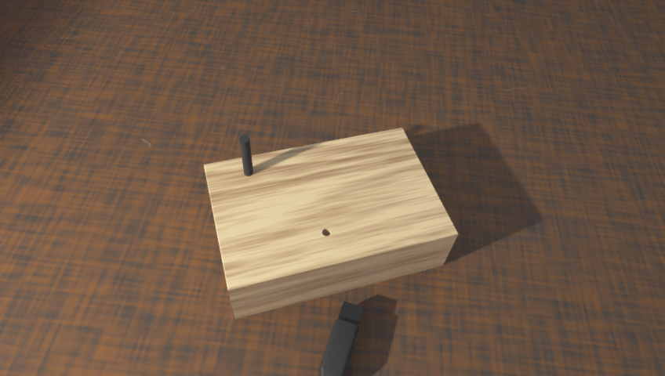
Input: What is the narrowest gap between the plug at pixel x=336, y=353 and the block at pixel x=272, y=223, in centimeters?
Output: 1
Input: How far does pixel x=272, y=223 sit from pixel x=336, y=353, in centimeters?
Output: 8
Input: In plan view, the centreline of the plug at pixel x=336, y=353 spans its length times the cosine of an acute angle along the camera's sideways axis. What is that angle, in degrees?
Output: 72
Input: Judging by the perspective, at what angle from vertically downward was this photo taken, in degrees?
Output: 37
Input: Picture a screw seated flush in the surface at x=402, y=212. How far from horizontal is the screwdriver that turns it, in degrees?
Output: 90
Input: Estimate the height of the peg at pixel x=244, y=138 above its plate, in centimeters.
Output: 3
